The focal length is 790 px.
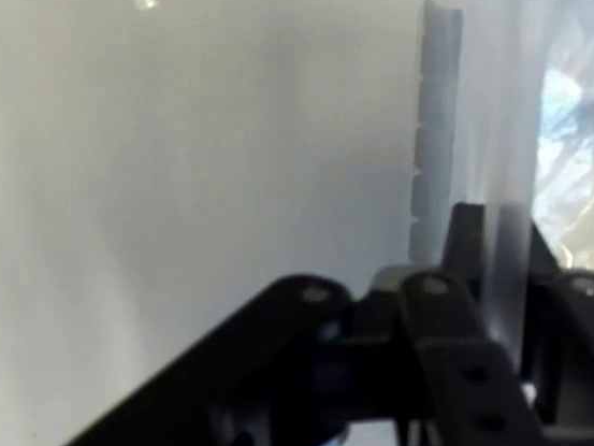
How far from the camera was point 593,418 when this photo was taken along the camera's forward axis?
10.7 cm

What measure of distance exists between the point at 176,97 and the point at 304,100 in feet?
0.15

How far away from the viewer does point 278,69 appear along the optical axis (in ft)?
0.94

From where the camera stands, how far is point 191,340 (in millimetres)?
313

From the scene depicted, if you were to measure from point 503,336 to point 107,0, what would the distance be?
19.5 cm

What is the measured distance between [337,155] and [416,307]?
0.601 ft

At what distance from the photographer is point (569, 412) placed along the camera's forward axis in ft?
0.40

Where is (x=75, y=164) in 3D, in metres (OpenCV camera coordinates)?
(-0.078, -0.021, 0.283)

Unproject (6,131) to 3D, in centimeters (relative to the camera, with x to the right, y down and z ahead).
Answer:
(-9.9, -3.2, 27.5)

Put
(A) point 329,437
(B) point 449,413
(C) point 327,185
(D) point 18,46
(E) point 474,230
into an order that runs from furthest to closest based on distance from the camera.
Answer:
(C) point 327,185
(D) point 18,46
(E) point 474,230
(A) point 329,437
(B) point 449,413

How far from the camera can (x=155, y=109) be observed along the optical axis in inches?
11.20

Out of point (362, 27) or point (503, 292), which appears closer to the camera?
point (503, 292)

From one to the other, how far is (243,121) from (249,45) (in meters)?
0.03

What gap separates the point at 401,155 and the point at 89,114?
11.7 centimetres

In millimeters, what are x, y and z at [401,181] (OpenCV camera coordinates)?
(41, -17, 307)

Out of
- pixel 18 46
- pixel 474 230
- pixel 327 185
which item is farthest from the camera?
pixel 327 185

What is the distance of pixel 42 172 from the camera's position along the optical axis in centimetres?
28.1

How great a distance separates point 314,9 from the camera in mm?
283

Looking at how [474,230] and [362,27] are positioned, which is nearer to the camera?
[474,230]

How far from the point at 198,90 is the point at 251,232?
0.06 metres

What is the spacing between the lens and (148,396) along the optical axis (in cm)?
10.2

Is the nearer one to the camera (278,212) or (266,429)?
(266,429)

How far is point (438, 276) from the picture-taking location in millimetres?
131
